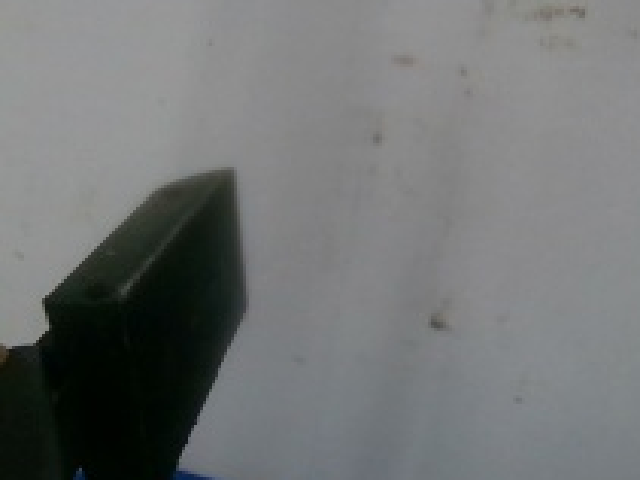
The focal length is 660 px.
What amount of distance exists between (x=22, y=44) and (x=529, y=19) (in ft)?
0.691

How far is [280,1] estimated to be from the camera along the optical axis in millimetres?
259

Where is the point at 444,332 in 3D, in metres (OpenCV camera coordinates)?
(0.049, 0.036, 0.256)

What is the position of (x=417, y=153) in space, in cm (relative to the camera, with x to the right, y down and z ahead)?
(3.8, -3.4, 25.1)

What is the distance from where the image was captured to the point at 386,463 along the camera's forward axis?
26.7 cm

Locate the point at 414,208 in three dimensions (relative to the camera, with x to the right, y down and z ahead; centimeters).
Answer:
(3.7, -1.3, 25.4)

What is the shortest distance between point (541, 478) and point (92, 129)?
0.229 meters

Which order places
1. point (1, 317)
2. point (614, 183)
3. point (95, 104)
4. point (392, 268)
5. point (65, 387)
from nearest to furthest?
point (65, 387) < point (614, 183) < point (392, 268) < point (95, 104) < point (1, 317)

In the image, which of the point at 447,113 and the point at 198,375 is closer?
the point at 198,375

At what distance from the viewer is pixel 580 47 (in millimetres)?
232

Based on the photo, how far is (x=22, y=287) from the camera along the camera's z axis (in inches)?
11.78

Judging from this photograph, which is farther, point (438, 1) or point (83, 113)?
point (83, 113)

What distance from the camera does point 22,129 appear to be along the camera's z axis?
0.293m

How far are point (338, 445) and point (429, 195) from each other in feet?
0.349

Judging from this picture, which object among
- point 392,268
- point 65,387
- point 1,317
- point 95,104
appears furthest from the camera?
point 1,317

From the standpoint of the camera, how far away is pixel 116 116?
281 millimetres

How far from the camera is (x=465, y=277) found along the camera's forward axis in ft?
0.825

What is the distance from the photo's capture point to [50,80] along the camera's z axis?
0.288 m

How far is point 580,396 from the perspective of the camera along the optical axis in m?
0.245

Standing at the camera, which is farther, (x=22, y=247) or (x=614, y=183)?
(x=22, y=247)

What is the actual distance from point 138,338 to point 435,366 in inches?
7.78

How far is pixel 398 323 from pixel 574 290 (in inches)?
2.71

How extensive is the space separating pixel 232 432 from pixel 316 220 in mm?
95
